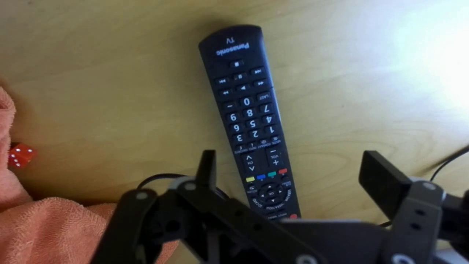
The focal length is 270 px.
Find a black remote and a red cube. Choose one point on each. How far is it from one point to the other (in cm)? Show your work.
Black remote: pixel (249, 117), depth ≈ 24.6 cm
Red cube: pixel (22, 154), depth ≈ 26.0 cm
Difference across the image ≈ 22.1 cm
Depth difference = 26.0 - 24.6 = 1.4 cm
Total distance = √(difference across the image² + depth difference²) = √(22.1² + 1.4²) = 22.1 cm
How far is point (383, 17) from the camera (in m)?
0.24
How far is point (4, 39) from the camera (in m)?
0.22
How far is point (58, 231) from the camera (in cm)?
24.5
